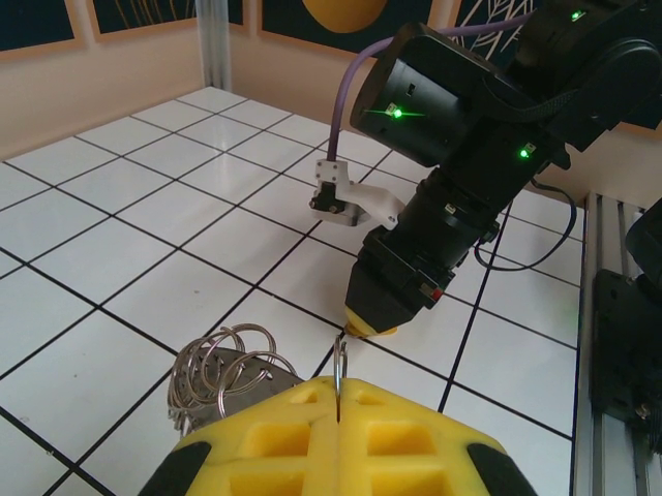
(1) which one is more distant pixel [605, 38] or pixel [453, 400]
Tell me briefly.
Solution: Pixel [453, 400] is deeper.
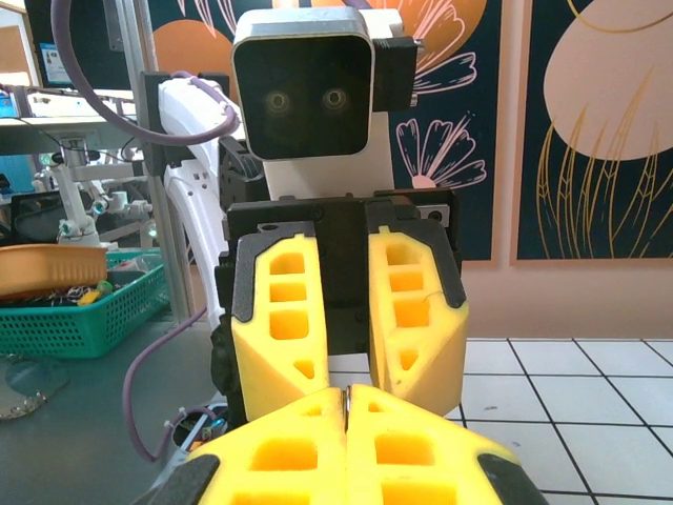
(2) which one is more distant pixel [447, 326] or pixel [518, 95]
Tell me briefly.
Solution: Pixel [518, 95] is deeper.
